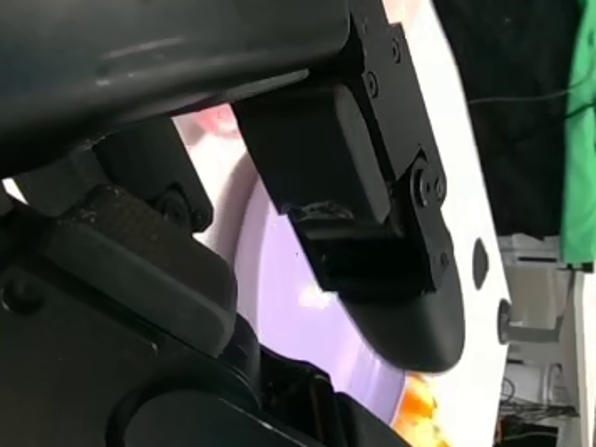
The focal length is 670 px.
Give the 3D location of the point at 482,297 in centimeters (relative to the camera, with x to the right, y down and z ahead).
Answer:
(20.8, 8.3, 73.2)

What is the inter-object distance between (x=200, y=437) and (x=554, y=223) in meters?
1.07

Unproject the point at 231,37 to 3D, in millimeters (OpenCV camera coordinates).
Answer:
(-7, -21, 75)

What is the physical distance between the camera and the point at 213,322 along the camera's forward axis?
8.6 cm

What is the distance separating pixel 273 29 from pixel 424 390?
42.7cm

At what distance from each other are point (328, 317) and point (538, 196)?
750mm

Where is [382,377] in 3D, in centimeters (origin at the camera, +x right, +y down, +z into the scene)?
(5.5, 10.0, 42.8)

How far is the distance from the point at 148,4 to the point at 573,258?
111.1 cm

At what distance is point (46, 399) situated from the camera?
0.08 metres

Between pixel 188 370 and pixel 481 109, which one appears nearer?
pixel 188 370

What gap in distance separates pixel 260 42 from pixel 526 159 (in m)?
0.98

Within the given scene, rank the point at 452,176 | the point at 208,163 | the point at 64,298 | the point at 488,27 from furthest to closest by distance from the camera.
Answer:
1. the point at 488,27
2. the point at 452,176
3. the point at 208,163
4. the point at 64,298

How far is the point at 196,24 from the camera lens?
0.233 feet

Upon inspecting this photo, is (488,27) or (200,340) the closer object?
(200,340)

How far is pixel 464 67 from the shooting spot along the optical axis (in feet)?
3.02

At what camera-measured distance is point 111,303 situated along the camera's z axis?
0.271 feet

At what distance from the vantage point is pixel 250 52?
0.08m

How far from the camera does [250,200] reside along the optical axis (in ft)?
1.00

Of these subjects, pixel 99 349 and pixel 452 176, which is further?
pixel 452 176

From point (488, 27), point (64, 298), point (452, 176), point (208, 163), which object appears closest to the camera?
point (64, 298)

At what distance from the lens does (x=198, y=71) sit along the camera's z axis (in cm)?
7.2

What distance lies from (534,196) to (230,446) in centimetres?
102.6

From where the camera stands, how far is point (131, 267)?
0.272ft
